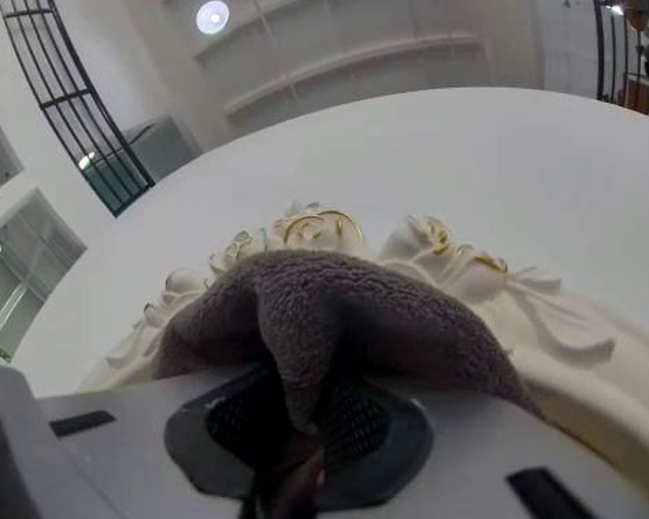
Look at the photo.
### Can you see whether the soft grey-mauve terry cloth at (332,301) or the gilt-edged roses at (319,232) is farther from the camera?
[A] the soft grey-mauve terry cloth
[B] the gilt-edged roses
B

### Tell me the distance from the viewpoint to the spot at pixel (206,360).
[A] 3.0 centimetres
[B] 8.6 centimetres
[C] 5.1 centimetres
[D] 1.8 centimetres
B

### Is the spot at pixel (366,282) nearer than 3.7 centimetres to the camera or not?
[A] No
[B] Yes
A

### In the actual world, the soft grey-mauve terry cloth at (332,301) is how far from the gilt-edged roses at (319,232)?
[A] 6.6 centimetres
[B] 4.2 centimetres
B

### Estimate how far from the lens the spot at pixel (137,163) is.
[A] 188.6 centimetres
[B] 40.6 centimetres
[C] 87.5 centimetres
A

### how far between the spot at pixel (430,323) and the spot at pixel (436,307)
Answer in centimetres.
0.6 centimetres

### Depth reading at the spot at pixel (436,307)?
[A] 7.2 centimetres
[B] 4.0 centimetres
A

